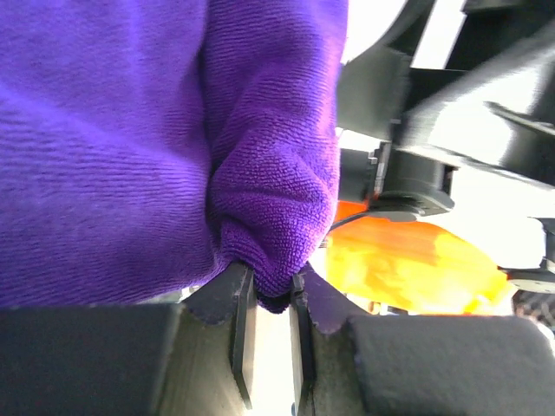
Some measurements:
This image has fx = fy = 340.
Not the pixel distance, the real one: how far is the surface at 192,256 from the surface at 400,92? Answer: Around 170 mm.
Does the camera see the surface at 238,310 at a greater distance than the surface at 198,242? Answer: No.
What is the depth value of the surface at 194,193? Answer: Around 121 mm.
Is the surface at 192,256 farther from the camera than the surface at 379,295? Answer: No.
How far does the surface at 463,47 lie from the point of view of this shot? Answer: Around 202 mm.
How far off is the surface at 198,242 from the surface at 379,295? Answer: Around 780 mm.
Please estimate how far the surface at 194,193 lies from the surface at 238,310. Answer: Around 56 mm.
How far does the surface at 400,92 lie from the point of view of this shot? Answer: Around 217 mm.
